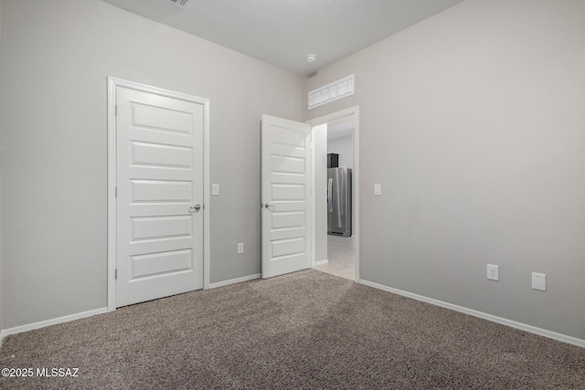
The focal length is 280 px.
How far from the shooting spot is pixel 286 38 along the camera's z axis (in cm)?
305

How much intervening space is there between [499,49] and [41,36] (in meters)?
3.64

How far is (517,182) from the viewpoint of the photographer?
2201 mm

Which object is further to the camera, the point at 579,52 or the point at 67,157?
the point at 67,157

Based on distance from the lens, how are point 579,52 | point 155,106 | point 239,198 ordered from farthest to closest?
point 239,198
point 155,106
point 579,52

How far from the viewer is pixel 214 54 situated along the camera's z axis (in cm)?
317

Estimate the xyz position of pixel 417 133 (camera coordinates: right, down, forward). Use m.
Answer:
(1.25, -0.61, 2.83)

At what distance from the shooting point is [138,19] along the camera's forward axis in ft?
8.70

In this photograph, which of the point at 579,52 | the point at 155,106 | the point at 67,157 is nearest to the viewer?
the point at 579,52

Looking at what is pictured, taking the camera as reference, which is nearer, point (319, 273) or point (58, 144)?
point (58, 144)

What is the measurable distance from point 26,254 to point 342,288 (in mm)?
2818

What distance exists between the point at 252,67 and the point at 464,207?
2.82 m

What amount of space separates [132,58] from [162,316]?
2345 mm

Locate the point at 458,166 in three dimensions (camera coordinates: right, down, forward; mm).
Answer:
(1494, -255, 2537)

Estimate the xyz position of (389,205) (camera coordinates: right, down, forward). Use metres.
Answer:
(1.05, 0.12, 3.05)

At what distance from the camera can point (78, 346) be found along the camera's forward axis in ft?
6.30

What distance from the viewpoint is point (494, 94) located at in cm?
231

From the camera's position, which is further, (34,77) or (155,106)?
(155,106)

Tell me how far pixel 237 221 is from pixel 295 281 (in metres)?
1.00

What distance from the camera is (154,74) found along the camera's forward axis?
2766 mm

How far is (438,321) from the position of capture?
231 centimetres

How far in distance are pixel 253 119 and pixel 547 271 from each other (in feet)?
10.3

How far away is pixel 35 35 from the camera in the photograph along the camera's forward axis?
2.18 m
